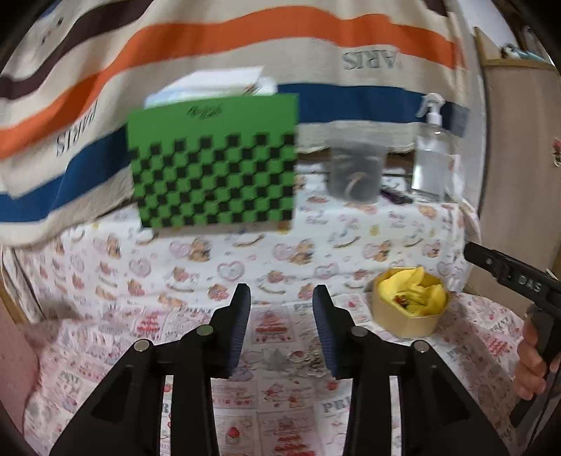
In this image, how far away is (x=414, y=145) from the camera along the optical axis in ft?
1.053

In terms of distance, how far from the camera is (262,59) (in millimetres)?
246

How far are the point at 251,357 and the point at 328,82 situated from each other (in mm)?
400

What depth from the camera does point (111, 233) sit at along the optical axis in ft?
0.750

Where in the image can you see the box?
[408, 305]

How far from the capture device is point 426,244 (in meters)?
0.319

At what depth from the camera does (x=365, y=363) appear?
6.0 cm

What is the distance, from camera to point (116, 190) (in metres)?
0.249

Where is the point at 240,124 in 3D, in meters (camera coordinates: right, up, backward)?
(-0.037, 0.102, -0.180)

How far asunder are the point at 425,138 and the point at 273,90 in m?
0.298

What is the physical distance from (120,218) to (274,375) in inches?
11.13

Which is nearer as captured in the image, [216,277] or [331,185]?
[216,277]

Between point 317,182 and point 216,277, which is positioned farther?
point 317,182

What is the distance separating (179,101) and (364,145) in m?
0.227

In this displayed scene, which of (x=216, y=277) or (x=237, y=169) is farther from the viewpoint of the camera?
(x=216, y=277)

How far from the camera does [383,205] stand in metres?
0.292

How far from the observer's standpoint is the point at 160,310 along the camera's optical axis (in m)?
0.277

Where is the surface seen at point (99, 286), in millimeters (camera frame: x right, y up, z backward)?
(-299, -87, -259)
